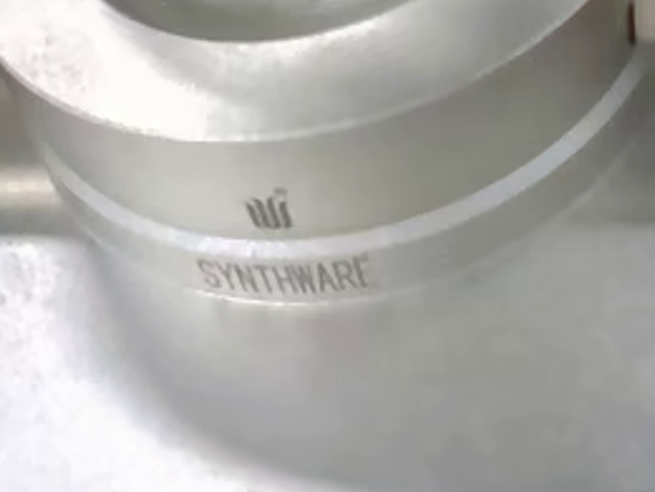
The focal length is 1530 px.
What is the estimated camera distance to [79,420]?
0.164 m

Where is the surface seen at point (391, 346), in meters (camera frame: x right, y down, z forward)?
(0.007, 0.011, 0.163)

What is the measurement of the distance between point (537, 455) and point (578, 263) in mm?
23

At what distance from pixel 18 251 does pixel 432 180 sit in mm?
53

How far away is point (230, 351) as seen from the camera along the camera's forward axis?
0.545 feet

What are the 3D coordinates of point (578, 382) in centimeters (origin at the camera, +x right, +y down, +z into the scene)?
(2.5, 1.4, 15.7)

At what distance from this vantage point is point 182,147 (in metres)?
0.151

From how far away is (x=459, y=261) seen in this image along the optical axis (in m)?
0.164

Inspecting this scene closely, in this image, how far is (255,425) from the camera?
0.526 ft

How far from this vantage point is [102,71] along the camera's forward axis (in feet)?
0.515

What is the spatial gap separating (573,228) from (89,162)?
0.171ft

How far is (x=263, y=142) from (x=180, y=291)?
0.096 ft

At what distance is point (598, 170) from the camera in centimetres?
16.8

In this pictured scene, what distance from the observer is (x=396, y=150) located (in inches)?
5.98

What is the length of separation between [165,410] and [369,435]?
22 millimetres

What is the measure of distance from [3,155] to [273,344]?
47 millimetres

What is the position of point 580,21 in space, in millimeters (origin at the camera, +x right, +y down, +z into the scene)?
(25, -22, 152)

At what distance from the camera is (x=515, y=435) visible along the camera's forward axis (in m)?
0.154
